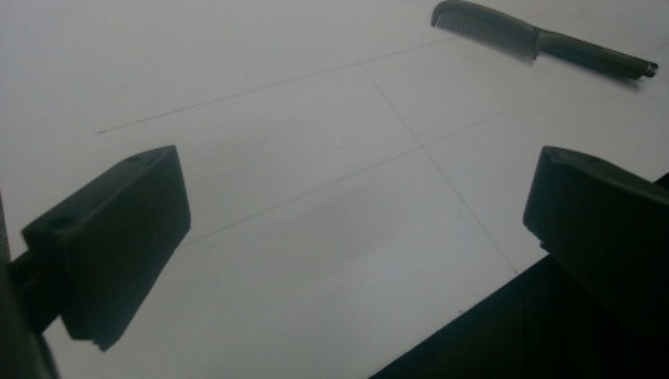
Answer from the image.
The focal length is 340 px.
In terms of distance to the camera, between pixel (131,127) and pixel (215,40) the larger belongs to pixel (215,40).
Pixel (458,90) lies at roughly 291 mm from the camera.
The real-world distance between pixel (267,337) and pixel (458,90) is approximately 242 mm.
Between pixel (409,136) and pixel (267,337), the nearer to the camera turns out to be pixel (267,337).
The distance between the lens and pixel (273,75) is 263 mm.
